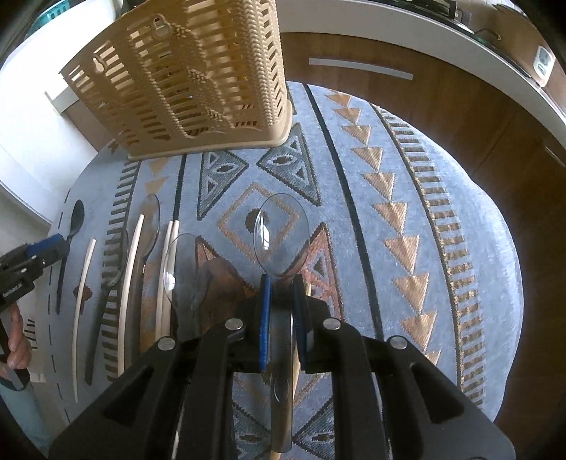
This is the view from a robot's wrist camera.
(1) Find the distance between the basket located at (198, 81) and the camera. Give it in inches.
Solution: ~4.4 inches.
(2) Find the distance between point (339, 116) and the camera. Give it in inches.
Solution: ~7.1 inches.
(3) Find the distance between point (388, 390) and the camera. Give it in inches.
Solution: ~2.1 inches.
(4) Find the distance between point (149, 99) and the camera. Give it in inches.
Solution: ~4.8 inches.
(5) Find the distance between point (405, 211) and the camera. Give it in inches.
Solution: ~5.5 inches.
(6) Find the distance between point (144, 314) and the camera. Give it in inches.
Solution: ~5.1 inches.
